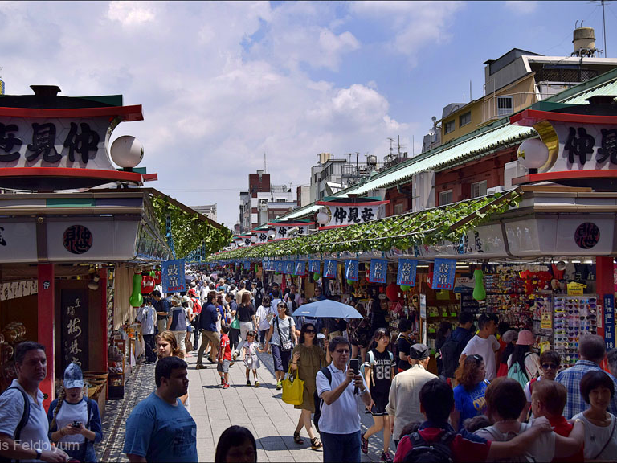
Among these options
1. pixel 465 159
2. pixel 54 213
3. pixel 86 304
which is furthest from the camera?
pixel 465 159

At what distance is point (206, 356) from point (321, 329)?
13.2 feet

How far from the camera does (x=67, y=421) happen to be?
5.56 m

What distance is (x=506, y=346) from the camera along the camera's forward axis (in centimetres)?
945

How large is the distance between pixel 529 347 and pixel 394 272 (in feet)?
23.4

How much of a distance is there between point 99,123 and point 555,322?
6858 mm

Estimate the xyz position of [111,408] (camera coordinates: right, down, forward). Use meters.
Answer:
(-3.80, 3.41, 11.32)

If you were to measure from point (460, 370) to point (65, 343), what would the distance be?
803cm

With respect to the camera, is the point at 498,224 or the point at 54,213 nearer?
the point at 54,213

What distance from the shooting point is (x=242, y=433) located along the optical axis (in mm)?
4169

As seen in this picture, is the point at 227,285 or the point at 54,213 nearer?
the point at 54,213

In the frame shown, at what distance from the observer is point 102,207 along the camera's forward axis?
677 cm

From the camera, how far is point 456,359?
1006cm

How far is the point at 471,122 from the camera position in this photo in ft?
106

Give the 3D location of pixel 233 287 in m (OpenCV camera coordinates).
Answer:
(-3.38, 2.52, 26.61)

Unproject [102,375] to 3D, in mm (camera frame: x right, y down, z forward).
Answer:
(-3903, 2733, 11134)

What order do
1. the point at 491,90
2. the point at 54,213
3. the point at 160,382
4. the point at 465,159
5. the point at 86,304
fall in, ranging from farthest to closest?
the point at 491,90
the point at 465,159
the point at 86,304
the point at 54,213
the point at 160,382

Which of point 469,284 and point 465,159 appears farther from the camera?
point 465,159

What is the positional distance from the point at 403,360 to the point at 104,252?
4719mm

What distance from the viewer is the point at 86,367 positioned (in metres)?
11.5

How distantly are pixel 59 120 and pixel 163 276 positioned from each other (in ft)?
19.0

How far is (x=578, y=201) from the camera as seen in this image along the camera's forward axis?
297 inches

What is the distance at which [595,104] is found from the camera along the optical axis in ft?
27.2
